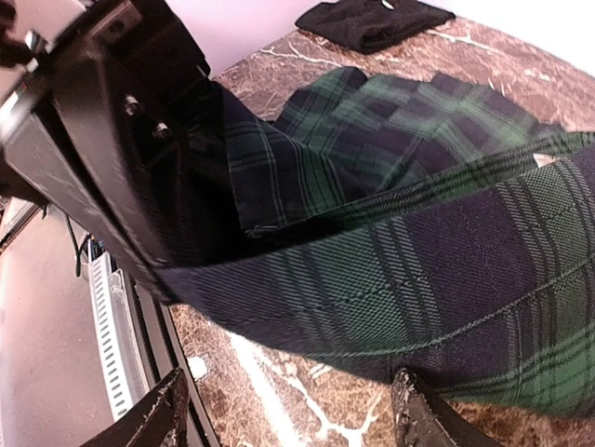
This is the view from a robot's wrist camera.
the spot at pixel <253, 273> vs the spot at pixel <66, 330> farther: The spot at pixel <66, 330>
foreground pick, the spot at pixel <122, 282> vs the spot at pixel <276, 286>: The spot at pixel <276, 286>
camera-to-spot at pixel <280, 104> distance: 48.8 cm
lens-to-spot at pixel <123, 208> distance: 8.1 cm
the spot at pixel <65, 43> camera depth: 8.1 cm
